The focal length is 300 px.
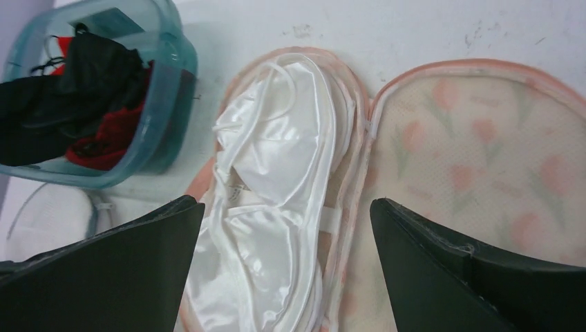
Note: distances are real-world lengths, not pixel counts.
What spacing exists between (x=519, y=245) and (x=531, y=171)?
0.058 metres

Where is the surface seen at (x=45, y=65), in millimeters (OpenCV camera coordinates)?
(-370, -151, 446)

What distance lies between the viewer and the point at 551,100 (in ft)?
0.763

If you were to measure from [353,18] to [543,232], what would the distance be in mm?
260

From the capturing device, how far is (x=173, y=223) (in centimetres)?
11.7

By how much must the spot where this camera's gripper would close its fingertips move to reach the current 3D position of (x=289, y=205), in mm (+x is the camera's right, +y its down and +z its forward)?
(2, 17, 118)

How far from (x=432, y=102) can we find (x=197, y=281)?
0.280 meters

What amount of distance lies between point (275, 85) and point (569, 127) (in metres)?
0.242

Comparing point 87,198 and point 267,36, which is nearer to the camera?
point 267,36

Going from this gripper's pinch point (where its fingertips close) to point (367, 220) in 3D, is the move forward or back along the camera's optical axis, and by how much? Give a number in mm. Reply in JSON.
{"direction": "forward", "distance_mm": 127}

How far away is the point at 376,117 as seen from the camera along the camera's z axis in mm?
291

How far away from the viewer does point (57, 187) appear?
1.377ft

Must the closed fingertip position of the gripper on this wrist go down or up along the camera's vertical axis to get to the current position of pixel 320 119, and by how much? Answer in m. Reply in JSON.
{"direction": "up", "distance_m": 0.059}

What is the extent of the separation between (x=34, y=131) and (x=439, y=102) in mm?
449

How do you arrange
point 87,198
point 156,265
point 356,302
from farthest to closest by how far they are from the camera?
1. point 87,198
2. point 356,302
3. point 156,265

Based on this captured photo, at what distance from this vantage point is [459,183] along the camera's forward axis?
0.249m

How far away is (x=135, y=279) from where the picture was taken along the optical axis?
0.292 feet

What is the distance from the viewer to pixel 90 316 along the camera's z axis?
0.229ft

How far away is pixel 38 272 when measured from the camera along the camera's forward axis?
5.5cm

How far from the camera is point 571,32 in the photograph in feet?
0.774

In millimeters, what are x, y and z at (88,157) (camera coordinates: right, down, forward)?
(-227, -9, 333)

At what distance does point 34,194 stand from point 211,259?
0.332 m

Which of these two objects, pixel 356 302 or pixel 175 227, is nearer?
pixel 175 227

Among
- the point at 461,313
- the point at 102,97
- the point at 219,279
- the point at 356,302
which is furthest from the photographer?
the point at 102,97

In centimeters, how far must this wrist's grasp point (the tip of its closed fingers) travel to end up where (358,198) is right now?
15.0

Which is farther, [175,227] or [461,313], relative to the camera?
[175,227]

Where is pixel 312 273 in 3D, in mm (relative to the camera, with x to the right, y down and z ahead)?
(19, 91, 254)
